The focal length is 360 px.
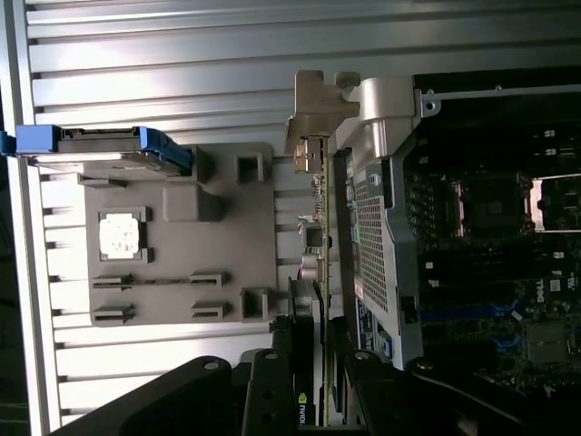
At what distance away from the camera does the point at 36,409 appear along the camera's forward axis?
424 millimetres

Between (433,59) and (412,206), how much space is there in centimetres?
17.9

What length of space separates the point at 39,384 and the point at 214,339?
21.8 centimetres

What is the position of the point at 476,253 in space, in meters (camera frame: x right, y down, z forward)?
(0.213, 0.036, 0.405)

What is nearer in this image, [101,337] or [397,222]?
[397,222]

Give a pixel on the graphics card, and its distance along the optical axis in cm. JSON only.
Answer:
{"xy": [308, 327], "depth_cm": 14.4}

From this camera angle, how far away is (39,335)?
0.421 meters

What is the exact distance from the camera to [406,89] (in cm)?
25.2

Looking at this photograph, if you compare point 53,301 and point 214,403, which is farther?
point 53,301

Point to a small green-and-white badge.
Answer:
[301, 410]

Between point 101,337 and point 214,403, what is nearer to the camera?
point 214,403

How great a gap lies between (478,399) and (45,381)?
19.72 inches

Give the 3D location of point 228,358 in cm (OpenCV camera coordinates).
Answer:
(-7.3, 16.1, 42.3)

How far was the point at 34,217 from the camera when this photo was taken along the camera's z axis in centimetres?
41.8

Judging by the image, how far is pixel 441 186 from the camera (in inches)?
15.88

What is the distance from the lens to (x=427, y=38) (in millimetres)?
419

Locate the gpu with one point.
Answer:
[317,227]

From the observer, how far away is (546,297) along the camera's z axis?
0.409m

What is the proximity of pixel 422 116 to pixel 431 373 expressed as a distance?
206 mm

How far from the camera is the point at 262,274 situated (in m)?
0.417
